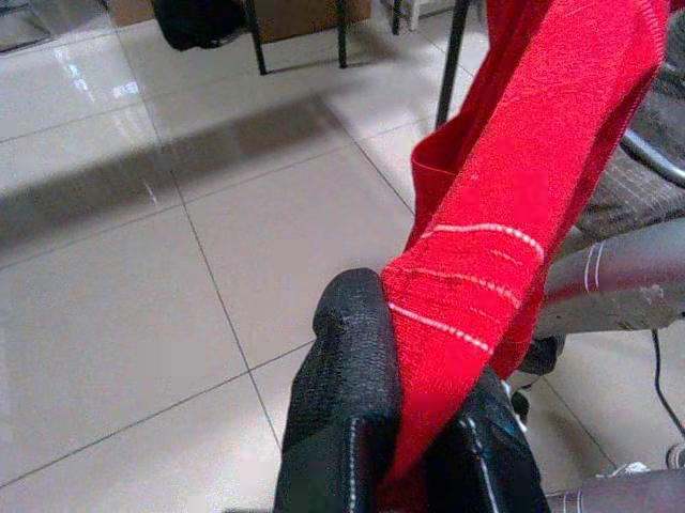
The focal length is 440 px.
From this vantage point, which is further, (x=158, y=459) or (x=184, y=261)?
(x=184, y=261)

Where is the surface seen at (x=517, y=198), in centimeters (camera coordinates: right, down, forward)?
(2.9, -1.0, 7.2)

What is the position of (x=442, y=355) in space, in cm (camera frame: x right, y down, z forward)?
(1.4, 1.4, 6.1)

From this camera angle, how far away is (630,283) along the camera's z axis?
0.42 metres

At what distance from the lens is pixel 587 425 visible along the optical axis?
0.87 metres

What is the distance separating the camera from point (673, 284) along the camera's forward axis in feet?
1.27

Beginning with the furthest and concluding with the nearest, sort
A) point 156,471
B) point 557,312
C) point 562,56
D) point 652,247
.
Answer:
point 156,471
point 557,312
point 652,247
point 562,56

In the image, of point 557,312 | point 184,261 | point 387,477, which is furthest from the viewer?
point 184,261

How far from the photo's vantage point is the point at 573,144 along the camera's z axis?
0.08 m

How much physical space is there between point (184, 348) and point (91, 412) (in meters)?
0.22

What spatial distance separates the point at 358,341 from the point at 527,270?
29mm

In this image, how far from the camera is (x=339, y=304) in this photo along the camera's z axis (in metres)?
0.07

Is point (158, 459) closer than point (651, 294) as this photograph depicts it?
No

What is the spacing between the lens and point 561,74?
89mm

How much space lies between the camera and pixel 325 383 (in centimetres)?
6.1

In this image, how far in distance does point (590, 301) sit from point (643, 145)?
1.299 feet

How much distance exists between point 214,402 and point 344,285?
929mm

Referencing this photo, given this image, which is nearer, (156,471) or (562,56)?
(562,56)

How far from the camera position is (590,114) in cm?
8.2

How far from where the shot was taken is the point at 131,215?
1.18 meters

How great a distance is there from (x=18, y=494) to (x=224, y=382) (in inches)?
16.26

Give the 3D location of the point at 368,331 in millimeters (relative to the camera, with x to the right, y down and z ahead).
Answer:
(4, 11, 63)
